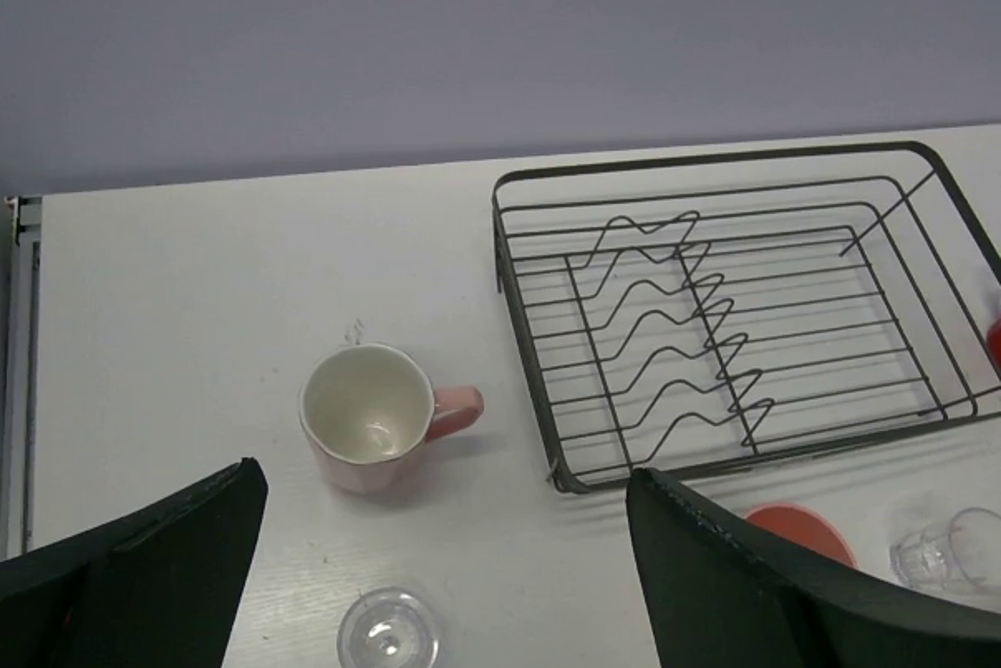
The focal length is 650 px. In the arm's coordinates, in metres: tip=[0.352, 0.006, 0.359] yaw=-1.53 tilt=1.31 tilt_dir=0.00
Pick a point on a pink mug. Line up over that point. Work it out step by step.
Pink mug: pixel (368, 415)
Going straight down, the gripper lands at: (401, 625)
Gap right in the image ≈ -0.032 m
Gap up in the image ≈ 0.143 m
Image right, in the arm's axes = (cos(yaw), sin(yaw)) = (cos(-1.53), sin(-1.53)) = (0.041, -0.999)
Image up, in the arm's axes = (-sin(yaw), cos(yaw)) = (0.999, 0.041)
Move = gap right × image right + gap up × image up = -0.032 × (0.041, -0.999) + 0.143 × (0.999, 0.041) = (0.142, 0.038) m
Target = tip + move = (0.352, 0.006) + (0.142, 0.038) = (0.494, 0.044) m
Length of the move = √(0.142² + 0.038²) = 0.147 m
Lined up before the move (within 0.02 m)? 0.147 ≥ 0.02, so no
